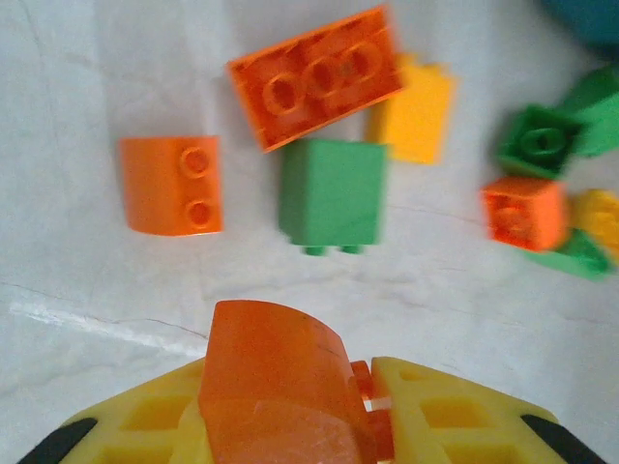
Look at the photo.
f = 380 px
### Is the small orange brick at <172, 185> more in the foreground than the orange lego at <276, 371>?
no

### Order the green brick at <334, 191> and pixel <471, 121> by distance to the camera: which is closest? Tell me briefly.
Going with the green brick at <334, 191>.

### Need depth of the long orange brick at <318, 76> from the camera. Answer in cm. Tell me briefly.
It's about 13.7 cm away.

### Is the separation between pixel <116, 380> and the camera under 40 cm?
yes

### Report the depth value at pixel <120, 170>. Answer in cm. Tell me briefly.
Maybe 13.7 cm.

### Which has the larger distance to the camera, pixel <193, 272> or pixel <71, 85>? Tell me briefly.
Pixel <193, 272> sits farther back.

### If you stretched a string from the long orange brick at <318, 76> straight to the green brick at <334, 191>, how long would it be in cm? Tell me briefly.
It comes to 4.2 cm.

